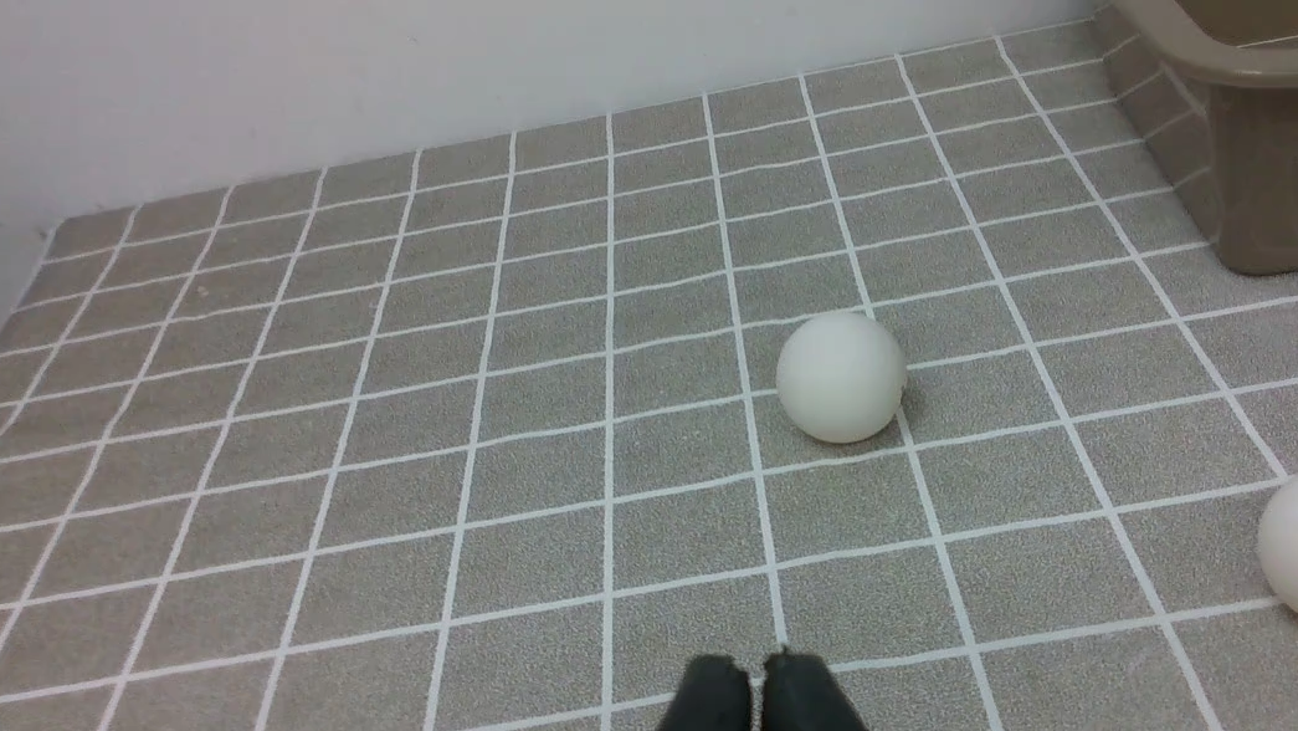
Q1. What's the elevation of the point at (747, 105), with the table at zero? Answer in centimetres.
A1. Roughly 0.0 cm.

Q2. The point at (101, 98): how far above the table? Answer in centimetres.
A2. Roughly 5.2 cm.

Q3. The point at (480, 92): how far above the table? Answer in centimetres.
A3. Roughly 2.1 cm.

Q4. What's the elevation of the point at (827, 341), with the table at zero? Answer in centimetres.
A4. Roughly 3.5 cm.

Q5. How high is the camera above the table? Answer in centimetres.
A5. Roughly 23.8 cm.

